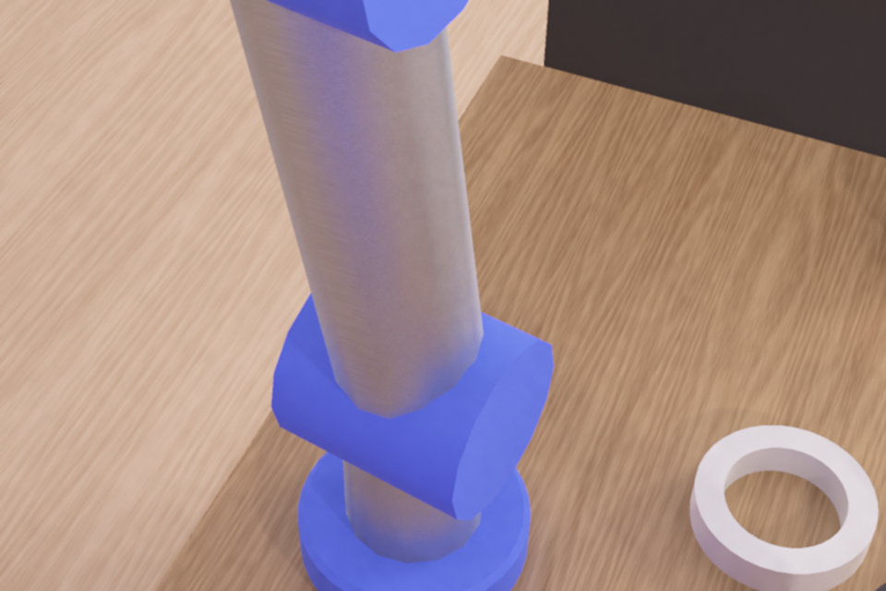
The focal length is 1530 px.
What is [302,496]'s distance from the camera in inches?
36.50

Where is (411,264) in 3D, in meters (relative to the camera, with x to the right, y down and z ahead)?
(-0.014, -0.014, 0.681)

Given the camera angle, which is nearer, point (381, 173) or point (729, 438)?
point (381, 173)

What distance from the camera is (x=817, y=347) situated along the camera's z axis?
1.058 meters

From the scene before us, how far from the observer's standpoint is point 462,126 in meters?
1.214

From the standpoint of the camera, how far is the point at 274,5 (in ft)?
1.801

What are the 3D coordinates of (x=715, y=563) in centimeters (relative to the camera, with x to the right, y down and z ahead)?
(16.6, 16.3, 93.5)

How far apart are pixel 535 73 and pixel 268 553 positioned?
50.5 cm

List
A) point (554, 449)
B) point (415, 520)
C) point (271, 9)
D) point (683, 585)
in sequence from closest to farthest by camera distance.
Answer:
1. point (271, 9)
2. point (415, 520)
3. point (683, 585)
4. point (554, 449)

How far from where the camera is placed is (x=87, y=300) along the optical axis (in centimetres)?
216.3

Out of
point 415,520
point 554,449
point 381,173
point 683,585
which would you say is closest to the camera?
point 381,173

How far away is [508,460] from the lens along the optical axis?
2.776 ft

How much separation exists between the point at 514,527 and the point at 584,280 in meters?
0.248

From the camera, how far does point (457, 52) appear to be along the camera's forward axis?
256.3cm

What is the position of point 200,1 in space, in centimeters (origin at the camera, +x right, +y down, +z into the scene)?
(-41.9, -50.8, 265.2)

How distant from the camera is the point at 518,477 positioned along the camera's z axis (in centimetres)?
93.7

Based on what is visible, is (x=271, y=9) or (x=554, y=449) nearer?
(x=271, y=9)

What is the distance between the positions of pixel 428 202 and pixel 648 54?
0.802 metres

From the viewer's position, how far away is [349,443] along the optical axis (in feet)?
2.655

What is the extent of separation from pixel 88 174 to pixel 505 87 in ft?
4.087

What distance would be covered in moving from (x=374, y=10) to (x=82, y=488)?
1537mm

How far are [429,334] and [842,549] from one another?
0.334m

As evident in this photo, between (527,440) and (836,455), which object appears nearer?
(527,440)
